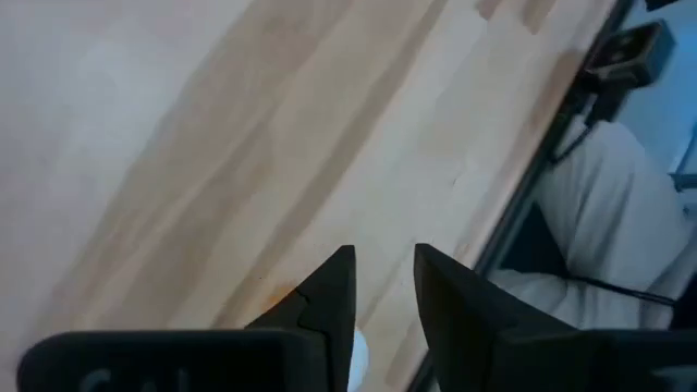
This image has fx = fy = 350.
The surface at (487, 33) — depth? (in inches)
The surface at (487, 33) sits about 10.8 inches away.
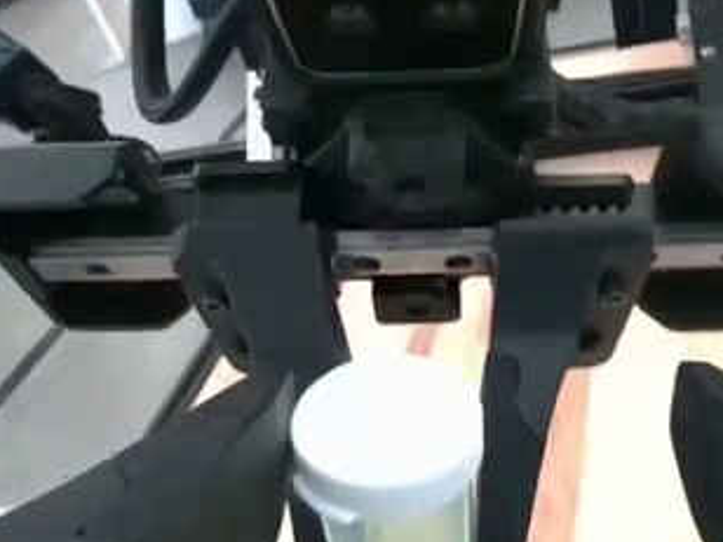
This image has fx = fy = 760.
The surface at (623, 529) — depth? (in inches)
The surface at (623, 529) sits about 12.0 inches away.
